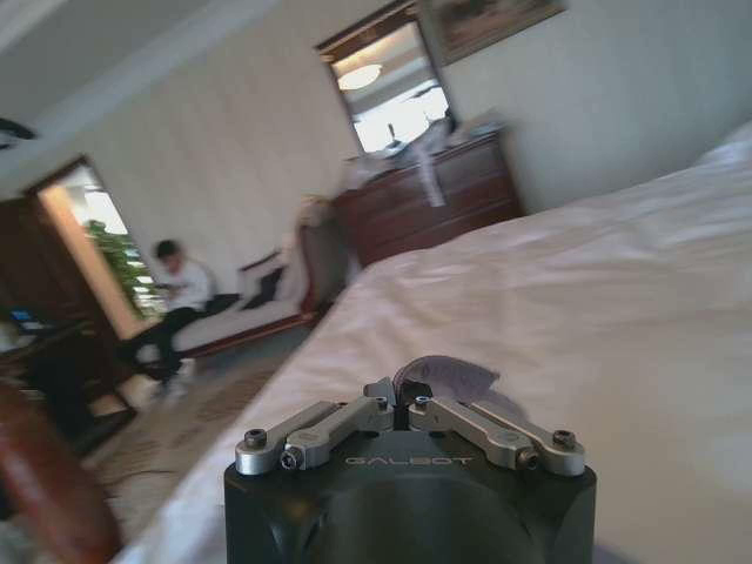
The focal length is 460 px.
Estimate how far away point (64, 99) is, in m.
3.772
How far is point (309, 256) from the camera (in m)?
3.030
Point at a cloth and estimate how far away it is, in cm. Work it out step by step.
Pixel: (194, 284)
Endpoints: (188, 260), (188, 307)
Apparent size = 307 - 260 = 47 px
True size ≈ 42.6 cm
Depth = focal length × true size / apparent size = 460 × 42.6 / 47 = 416.9 cm
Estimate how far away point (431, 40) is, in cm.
308.6
